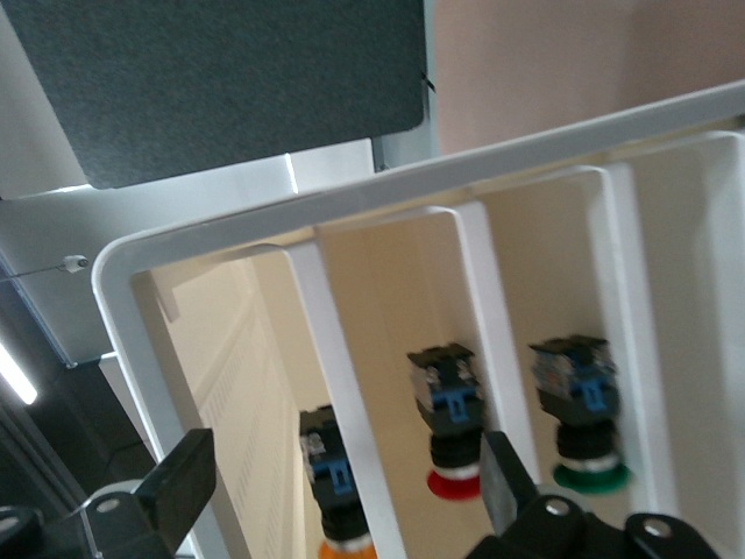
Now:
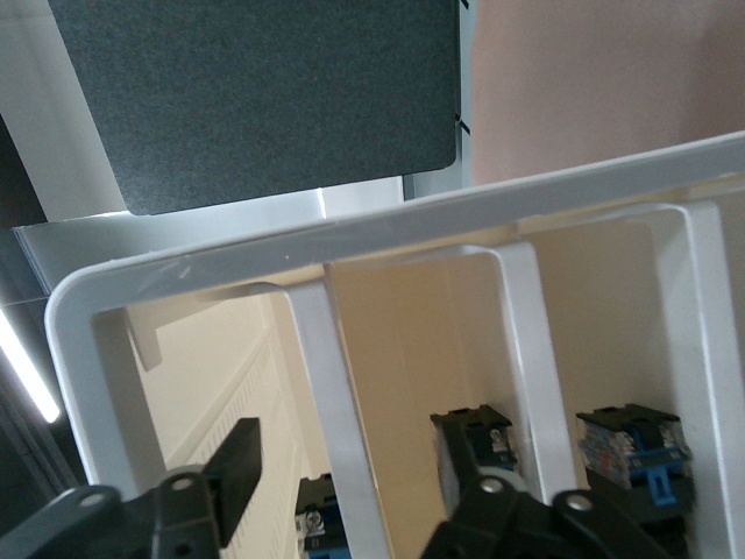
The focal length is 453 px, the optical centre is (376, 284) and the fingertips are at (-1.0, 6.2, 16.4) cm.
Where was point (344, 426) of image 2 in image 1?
[341, 366]
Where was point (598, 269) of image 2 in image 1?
[544, 222]
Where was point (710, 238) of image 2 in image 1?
[626, 192]
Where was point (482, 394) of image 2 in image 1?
[450, 333]
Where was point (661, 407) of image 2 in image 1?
[594, 333]
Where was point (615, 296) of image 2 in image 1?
[557, 244]
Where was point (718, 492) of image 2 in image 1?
[632, 394]
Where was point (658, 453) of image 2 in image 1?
[591, 370]
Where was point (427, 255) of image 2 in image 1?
[398, 216]
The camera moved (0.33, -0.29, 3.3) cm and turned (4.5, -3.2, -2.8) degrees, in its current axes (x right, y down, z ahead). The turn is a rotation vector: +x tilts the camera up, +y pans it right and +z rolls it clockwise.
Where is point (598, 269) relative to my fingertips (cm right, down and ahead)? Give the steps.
In image 1: (544, 222)
Lens distortion: small
With the camera's turn undone = (544, 222) rotated by (-4.5, 3.2, 2.8) degrees = (574, 266)
Shift in x = 574 − 598 = -24 px
Pixels from centre = 574 − 376 = 198 px
Depth = (focal length × move right − pixels from centre × move ahead) / shift = (453 × 0.33 − 198 × 3.3) / (-24) = (149.49 − 653.4) / (-24) = -503.91 / (-24) = 21.0 cm
Right of the camera = (x − centre x) × depth / focal length = (598 − 376) × 21.0 / 453 = 10.3 cm
Down from the camera = (y − centre y) × depth / focal length = (269 − 284) × 21.0 / 453 = -0.7 cm
Offset = (right, down, depth) − fingertips = (10.3, -0.7, 21.0) − (-1.0, 6.2, 16.4) = (11.3, -6.9, 4.6) cm
Would closing now pinch that exact spot? no
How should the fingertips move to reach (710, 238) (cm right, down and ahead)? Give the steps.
In image 1: (626, 192)
Lens distortion: small
With the camera's turn undone = (626, 192) rotated by (-4.5, 3.2, 2.8) degrees = (660, 239)
Shift in x = 660 − 710 = -50 px
Pixels from centre = 660 − 376 = 284 px
Depth = (focal length × move right − pixels from centre × move ahead) / shift = (453 × 0.33 − 284 × 3.3) / (-50) = (149.49 − 937.2) / (-50) = -787.71 / (-50) = 15.8 cm
Right of the camera ≈ 11.8 cm
Down from the camera ≈ -1.6 cm
Offset = (right, down, depth) − fingertips = (11.8, -1.6, 15.8) − (-1.0, 6.2, 16.4) = (12.8, -7.8, -0.6) cm
Would closing now pinch that exact spot? no
